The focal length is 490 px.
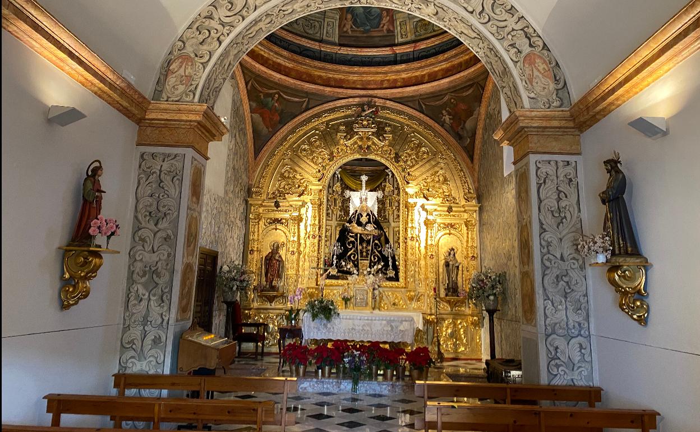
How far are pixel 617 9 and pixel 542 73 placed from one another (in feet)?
4.59

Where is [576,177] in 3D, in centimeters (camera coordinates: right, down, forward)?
(281, -48, 603)

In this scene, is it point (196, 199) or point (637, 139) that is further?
point (196, 199)

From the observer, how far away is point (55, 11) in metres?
4.44

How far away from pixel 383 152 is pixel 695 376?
32.3ft

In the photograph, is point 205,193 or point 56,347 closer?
point 56,347

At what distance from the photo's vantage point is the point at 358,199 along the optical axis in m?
13.0

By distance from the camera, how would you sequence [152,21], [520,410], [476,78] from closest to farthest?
[520,410] → [152,21] → [476,78]

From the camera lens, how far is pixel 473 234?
12570 millimetres

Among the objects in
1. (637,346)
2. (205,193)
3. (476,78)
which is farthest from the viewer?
(476,78)

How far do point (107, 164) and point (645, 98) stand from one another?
5778mm

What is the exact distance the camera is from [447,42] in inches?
472

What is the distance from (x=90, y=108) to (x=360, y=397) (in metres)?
5.59

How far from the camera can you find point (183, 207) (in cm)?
593

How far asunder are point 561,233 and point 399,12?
8.25m

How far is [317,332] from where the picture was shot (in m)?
9.69

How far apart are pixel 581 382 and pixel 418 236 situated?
7273 mm

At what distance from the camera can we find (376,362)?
8320 mm

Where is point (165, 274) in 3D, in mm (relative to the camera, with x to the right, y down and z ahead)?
(-2196, 699, 5789)

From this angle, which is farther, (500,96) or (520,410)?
(500,96)

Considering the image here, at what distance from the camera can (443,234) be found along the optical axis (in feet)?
41.7

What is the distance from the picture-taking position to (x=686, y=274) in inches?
166

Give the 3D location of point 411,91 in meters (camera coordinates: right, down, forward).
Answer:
(1.63, -3.28, 12.77)
